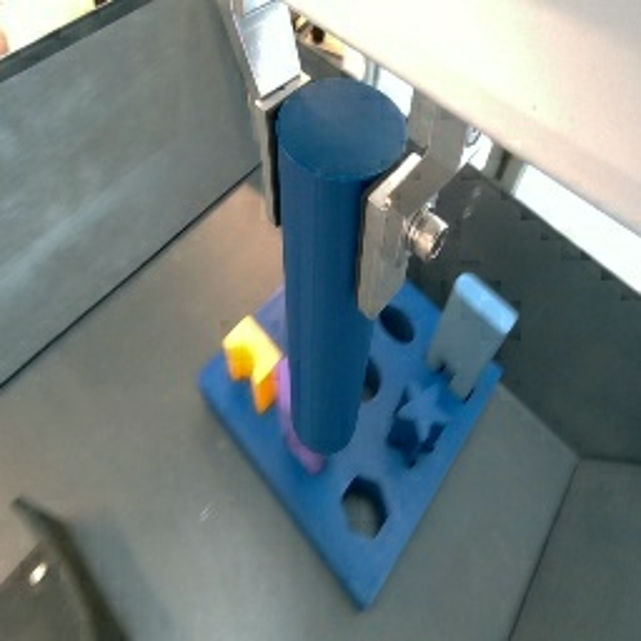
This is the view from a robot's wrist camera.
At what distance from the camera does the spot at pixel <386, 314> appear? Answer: 46.4 cm
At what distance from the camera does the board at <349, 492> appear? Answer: 39.7 cm
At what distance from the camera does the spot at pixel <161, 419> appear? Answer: 43.3 cm
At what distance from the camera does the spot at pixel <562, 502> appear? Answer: 41.2 cm
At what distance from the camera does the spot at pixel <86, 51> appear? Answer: 47.1 cm
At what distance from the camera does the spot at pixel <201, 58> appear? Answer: 54.5 cm
